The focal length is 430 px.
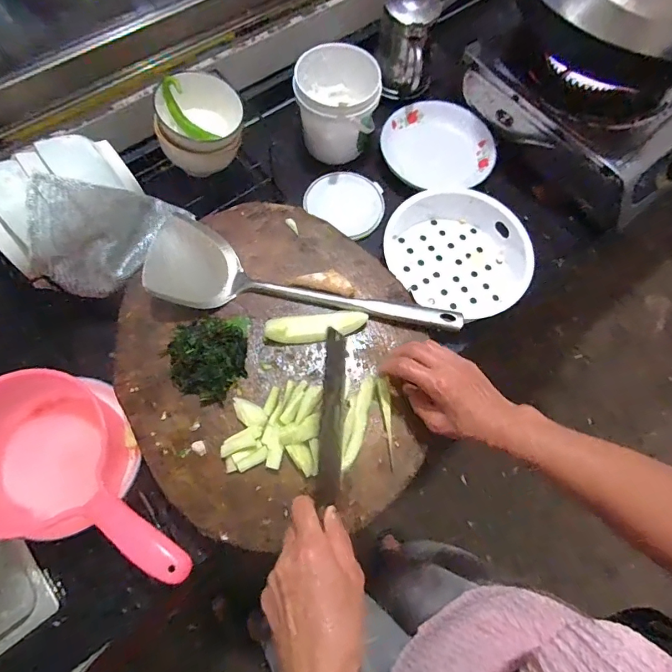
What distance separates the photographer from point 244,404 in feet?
1.61

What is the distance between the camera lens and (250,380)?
508 millimetres

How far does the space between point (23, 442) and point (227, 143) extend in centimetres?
47.7

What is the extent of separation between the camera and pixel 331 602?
309 millimetres

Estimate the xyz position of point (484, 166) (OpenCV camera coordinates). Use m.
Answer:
(0.243, -0.277, 0.696)

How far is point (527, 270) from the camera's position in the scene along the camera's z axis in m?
0.62

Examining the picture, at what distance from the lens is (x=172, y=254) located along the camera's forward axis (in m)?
0.51

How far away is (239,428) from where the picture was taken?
0.49 meters

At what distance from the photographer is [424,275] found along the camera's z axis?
2.137 ft

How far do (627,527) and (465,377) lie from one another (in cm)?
17.9

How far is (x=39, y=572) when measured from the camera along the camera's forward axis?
0.50 metres

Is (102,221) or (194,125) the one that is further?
(194,125)

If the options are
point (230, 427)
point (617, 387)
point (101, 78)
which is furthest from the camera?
point (617, 387)

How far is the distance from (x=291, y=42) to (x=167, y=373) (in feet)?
2.07

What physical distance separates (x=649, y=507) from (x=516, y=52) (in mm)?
638

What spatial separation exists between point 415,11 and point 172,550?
0.79 m

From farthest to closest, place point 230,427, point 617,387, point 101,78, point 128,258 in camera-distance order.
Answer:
point 617,387, point 101,78, point 128,258, point 230,427

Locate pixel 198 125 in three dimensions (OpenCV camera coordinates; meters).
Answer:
(-0.185, -0.283, 0.574)

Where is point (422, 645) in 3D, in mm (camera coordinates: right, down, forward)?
(87, 310, 427)

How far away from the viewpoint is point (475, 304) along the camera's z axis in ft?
2.08

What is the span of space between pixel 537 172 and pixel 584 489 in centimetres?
54.4

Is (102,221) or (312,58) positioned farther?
(312,58)

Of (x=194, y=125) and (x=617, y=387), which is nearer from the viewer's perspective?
(x=194, y=125)
